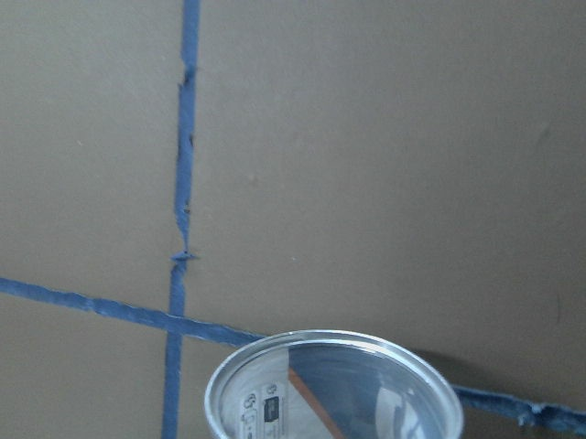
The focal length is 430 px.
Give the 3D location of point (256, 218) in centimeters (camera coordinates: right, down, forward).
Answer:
(-1.8, -0.2, 21.1)

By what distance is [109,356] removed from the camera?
0.820 ft

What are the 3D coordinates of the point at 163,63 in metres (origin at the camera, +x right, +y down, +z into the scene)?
(-0.069, -0.085, 0.227)

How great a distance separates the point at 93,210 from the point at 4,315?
4.22 inches

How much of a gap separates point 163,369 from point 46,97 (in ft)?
0.587

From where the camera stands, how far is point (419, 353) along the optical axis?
7.26 inches

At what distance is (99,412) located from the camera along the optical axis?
25.4 centimetres

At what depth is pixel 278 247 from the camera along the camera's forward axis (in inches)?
8.16

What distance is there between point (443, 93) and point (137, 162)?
16.2 cm

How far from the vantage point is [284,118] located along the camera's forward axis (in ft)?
0.667

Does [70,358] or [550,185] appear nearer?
[550,185]

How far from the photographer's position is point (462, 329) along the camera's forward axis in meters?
0.178

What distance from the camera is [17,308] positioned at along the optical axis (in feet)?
0.910

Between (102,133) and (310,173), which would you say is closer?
(310,173)

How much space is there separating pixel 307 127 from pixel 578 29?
11.2cm

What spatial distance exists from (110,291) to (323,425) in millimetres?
151

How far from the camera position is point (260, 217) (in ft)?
0.690

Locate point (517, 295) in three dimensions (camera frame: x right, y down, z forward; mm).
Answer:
(90, 30, 170)

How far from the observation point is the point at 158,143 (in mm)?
231

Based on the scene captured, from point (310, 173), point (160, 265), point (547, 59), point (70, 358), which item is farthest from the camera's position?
point (70, 358)

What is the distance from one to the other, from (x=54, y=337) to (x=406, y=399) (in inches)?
8.68

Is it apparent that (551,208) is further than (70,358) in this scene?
No

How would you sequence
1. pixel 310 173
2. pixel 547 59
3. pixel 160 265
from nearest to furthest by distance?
pixel 547 59 → pixel 310 173 → pixel 160 265
